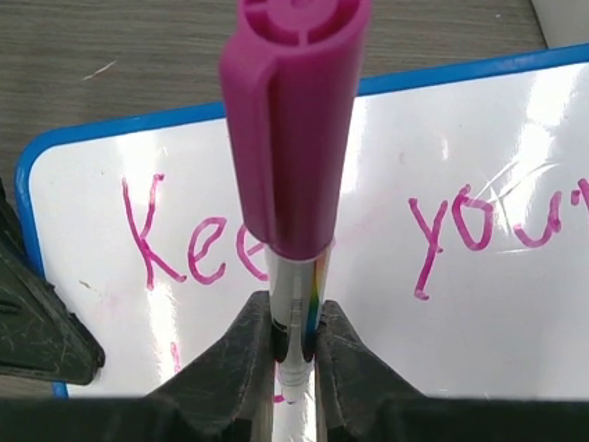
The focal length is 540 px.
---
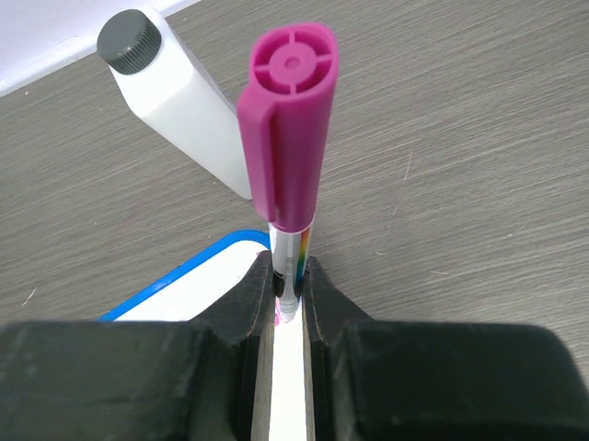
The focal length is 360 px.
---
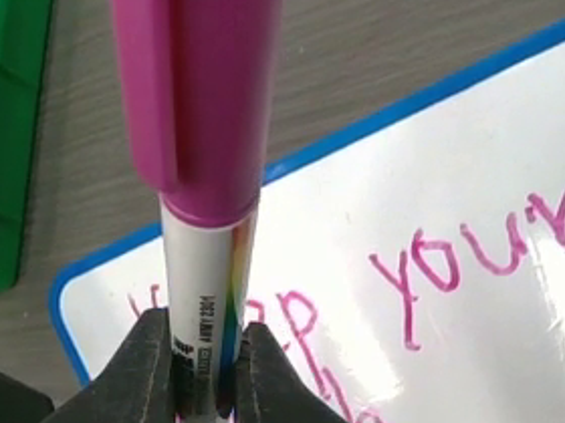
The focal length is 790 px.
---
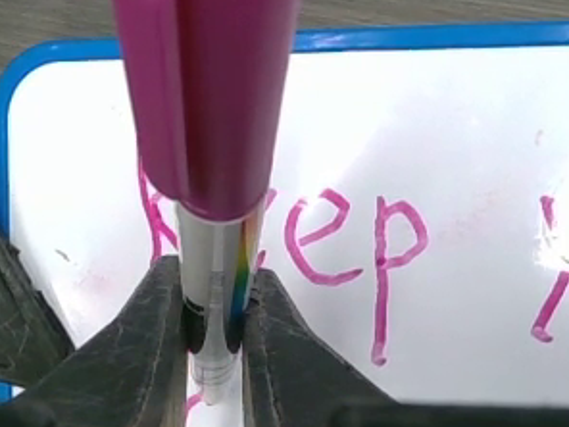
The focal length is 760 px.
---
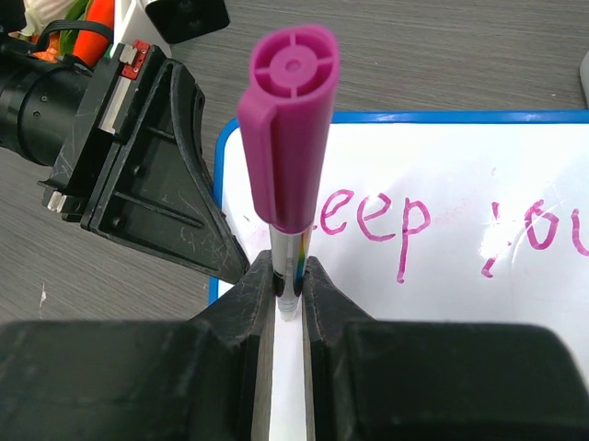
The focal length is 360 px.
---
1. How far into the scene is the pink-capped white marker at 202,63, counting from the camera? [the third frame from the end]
6.0 cm
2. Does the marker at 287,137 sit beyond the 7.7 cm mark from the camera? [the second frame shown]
no
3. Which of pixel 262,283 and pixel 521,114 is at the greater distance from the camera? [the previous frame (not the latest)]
pixel 521,114
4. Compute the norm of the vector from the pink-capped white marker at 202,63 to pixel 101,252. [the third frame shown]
25.3 cm
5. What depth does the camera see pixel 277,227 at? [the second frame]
8.4 cm
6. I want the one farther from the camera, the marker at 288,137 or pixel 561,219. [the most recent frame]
pixel 561,219
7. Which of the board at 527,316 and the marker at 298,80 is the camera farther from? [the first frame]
the board
